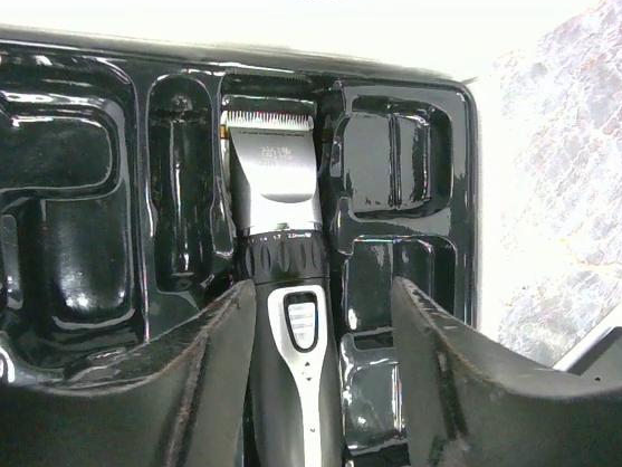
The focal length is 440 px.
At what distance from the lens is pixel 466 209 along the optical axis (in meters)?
0.207

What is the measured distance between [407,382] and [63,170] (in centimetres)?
15.5

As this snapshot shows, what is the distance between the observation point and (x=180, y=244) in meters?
0.171

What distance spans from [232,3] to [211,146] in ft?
0.171

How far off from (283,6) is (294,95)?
0.038m

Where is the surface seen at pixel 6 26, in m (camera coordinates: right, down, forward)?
(-0.098, -0.066, 0.143)

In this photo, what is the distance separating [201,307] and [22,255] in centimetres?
6.9

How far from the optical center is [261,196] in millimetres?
180

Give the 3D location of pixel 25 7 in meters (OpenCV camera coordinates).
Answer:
(-0.088, -0.070, 0.138)

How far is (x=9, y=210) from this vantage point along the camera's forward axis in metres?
0.171

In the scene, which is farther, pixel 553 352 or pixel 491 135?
pixel 553 352

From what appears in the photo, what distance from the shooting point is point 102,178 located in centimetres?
18.1

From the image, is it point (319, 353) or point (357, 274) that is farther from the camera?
point (357, 274)

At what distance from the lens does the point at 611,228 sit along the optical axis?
1.023 ft

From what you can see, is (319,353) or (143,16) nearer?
(143,16)

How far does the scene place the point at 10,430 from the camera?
38 mm

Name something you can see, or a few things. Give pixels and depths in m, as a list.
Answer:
- black moulded tray (65,247): 0.176 m
- black-and-silver clipper (273,180): 0.181 m

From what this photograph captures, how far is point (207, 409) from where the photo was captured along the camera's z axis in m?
0.083
